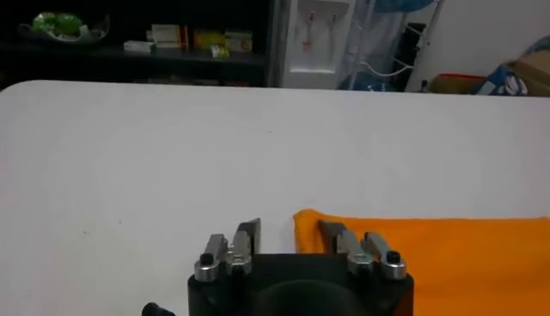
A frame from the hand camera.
What distance separates the fabric at pixel column 430, row 257 from the camera, in millimetres?

222 millimeters

Estimate depth: the surface at column 180, row 186. I need it in millimetres.

261 millimeters

Depth reading at the surface at column 164, row 276, in millimetres?

193 millimeters

